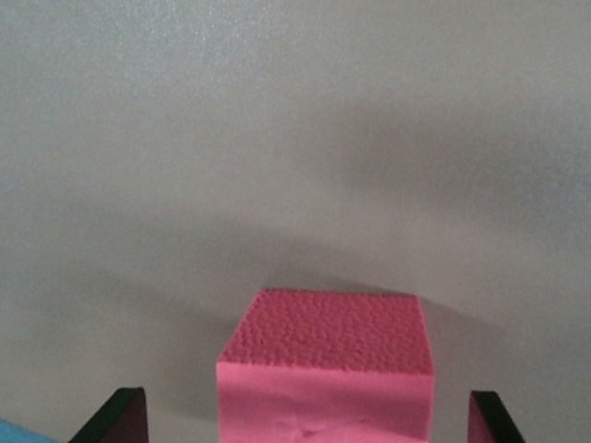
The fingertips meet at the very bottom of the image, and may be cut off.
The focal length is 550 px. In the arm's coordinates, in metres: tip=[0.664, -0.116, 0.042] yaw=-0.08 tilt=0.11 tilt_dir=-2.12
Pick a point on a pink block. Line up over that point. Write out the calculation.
Pink block: pixel (326, 374)
Where the gripper would land: (307, 421)
Offset right in the image ≈ 0.008 m
Offset up in the image ≈ 0.022 m
Image right, in the arm's axes = (cos(yaw), sin(yaw)) = (cos(-0.08), sin(-0.08)) = (0.997, -0.080)
Image up, in the arm's axes = (-sin(yaw), cos(yaw)) = (0.080, 0.997)
Move = offset right · image right + offset up · image up = 0.008 · (0.997, -0.080) + 0.022 · (0.080, 0.997) = (0.010, 0.021) m
Goal = tip + move = (0.664, -0.116) + (0.010, 0.021) = (0.674, -0.095) m
Distance to move = √(0.010² + 0.021²) = 0.023 m
Lined up to begin with (within 0.02 m)? 0.023 ≥ 0.02, so no
